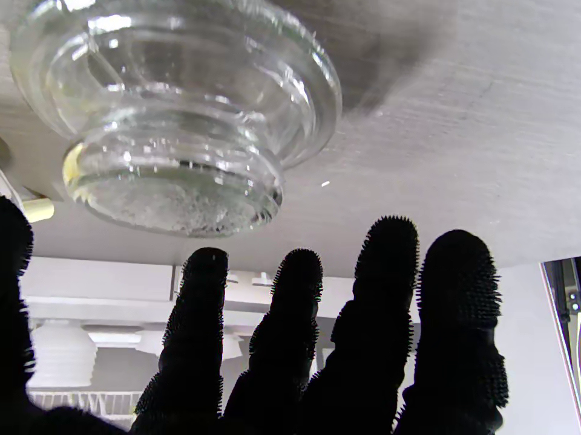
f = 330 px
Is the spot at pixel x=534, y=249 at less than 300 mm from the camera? no
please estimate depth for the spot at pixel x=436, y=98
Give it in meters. The spot at pixel x=436, y=98 sits about 0.128 m away.
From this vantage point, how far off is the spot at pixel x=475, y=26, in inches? That's 3.9 in.
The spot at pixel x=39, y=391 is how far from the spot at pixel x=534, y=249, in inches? The distance is about 24.0 in.
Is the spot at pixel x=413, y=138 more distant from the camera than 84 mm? yes
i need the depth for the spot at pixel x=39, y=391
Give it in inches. It's about 15.1 in away.
